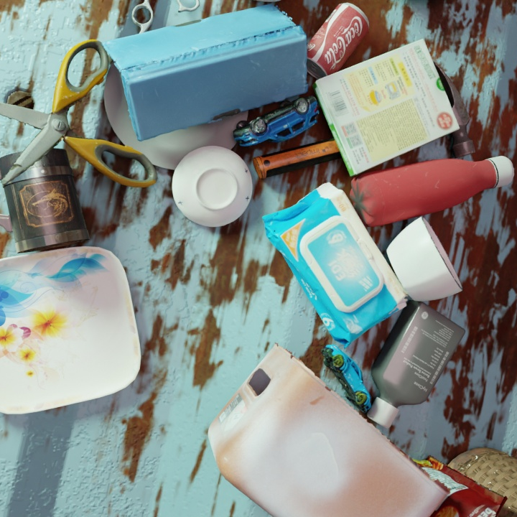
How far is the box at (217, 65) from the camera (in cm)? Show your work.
Edge pixels: (123, 91), (306, 40)
True size ≈ 23.8 cm
Size in the image = sqrt((306 - 123)^2 + (91 - 40)^2) = 190 px
Focal length ≈ 660 px
Distance from the camera = focal length * true size / size in the image = 660 * 23.8 / 190 = 82.7 cm
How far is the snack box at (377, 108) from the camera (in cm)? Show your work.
Edge pixels: (331, 132), (443, 84)
True size ≈ 16.3 cm
Size in the image = sqrt((443 - 331)^2 + (132 - 84)^2) = 122 px
Distance from the camera = focal length * true size / size in the image = 660 * 16.3 / 122 = 88.2 cm
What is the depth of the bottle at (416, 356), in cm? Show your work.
Edge pixels: (439, 313), (376, 424)
True size ≈ 17.9 cm
Size in the image = sqrt((439 - 376)^2 + (424 - 313)^2) = 128 px
Distance from the camera = focal length * true size / size in the image = 660 * 17.9 / 128 = 92.3 cm
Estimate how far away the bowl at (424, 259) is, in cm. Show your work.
Edge pixels: (406, 225), (445, 297)
True size ≈ 11.1 cm
Size in the image = sqrt((445 - 406)^2 + (297 - 225)^2) = 82 px
Distance from the camera = focal length * true size / size in the image = 660 * 11.1 / 82 = 89.3 cm
